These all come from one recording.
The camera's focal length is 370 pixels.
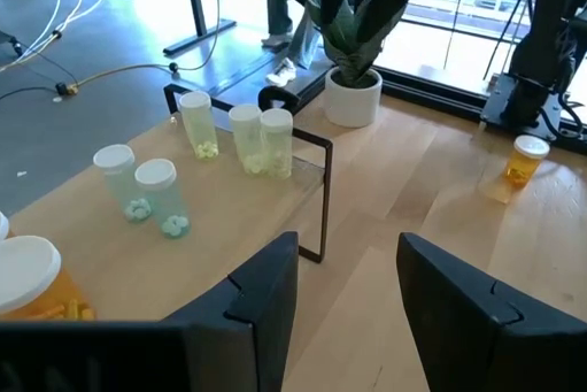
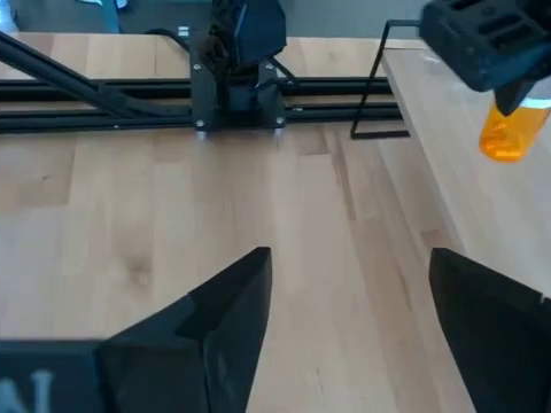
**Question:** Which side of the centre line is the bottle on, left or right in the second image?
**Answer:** right

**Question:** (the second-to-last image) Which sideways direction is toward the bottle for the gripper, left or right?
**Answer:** left

